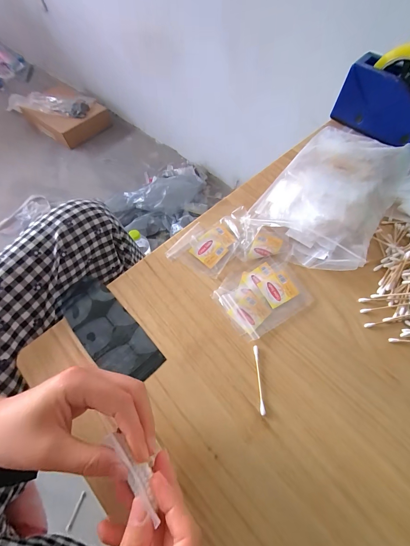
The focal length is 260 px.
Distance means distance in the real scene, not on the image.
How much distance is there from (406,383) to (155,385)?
0.282 metres

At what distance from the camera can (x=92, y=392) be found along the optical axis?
208 mm

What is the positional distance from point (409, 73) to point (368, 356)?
0.460m

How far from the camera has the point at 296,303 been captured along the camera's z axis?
1.075 feet

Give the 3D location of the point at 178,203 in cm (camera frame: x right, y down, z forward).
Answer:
(-9.1, -25.1, 95.2)

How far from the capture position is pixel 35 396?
0.690ft

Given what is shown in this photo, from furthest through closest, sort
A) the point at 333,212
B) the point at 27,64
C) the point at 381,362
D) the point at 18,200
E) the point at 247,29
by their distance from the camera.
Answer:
1. the point at 27,64
2. the point at 18,200
3. the point at 247,29
4. the point at 333,212
5. the point at 381,362

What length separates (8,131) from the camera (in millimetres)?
1362

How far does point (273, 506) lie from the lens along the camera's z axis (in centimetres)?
24.4

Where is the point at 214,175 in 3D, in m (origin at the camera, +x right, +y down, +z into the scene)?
(0.048, -0.434, 1.159)

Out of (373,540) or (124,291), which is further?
(124,291)

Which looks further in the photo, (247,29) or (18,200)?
(18,200)

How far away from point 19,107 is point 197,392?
5.403 ft

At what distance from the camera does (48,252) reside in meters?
0.354

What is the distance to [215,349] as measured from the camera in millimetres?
312

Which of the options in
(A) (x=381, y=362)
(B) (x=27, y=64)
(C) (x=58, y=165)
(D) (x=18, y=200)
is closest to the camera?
(A) (x=381, y=362)

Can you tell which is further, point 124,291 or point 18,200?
point 18,200

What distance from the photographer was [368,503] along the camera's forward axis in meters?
0.236

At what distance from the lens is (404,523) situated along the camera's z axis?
9.02 inches

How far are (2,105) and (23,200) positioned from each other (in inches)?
27.42

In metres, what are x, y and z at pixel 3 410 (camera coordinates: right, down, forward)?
(-0.152, 0.105, 0.216)

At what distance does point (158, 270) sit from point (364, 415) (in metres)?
0.298

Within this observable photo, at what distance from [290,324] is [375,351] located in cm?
10.3
